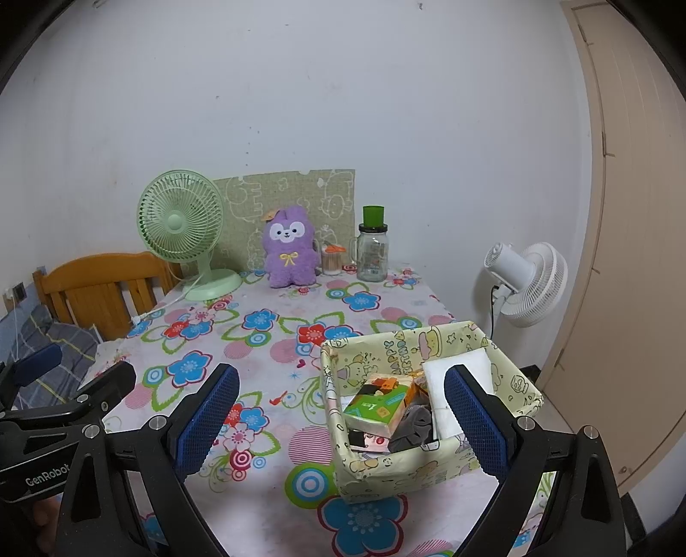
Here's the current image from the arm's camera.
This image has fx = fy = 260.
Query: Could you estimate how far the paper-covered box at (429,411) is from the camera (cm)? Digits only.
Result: 23.5
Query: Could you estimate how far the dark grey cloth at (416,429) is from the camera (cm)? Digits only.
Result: 22.8
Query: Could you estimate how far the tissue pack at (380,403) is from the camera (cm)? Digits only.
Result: 25.0
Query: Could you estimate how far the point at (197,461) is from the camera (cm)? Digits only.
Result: 6.5
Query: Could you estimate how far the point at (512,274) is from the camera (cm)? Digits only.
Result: 66.9
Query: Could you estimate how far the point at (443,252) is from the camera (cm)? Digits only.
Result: 81.6
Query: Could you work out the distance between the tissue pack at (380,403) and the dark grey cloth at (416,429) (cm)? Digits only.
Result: 4.6
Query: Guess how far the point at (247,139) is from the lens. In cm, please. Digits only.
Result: 61.4
